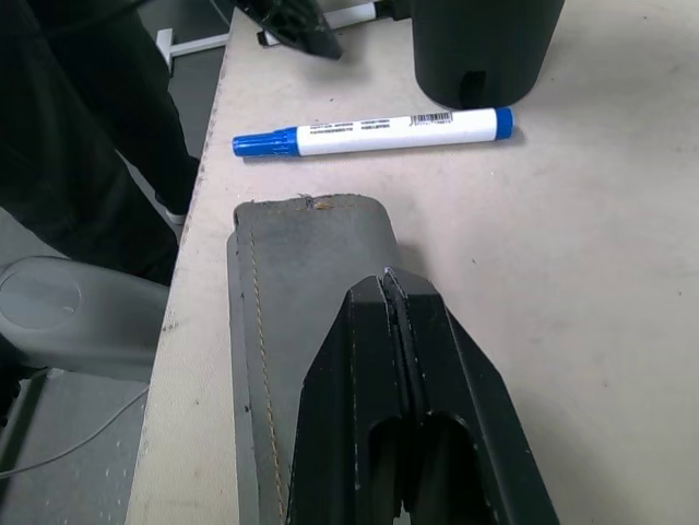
<question>Not the pixel distance, the real one: how far is the point at x=579, y=467 from the point at x=341, y=165, in metres?</question>
<answer>0.144</answer>
<question>whats closer to the camera the point at x=341, y=165 or the point at x=579, y=467</question>
<answer>point at x=579, y=467</answer>
<question>Can you tell how far the point at x=126, y=217 is from the camera, in metres?</question>
<answer>0.794</answer>
<question>Which is at a greater distance from the camera, the point at x=666, y=201 or the point at x=229, y=72?</question>
<answer>point at x=229, y=72</answer>
<question>Measure how far the point at x=666, y=201 and the point at x=126, y=217 are from each other. [metres]</question>
<answer>0.820</answer>
<question>Is the point at x=215, y=461 farther from the camera than the point at x=452, y=335? (Y/N)</question>
<answer>Y.</answer>
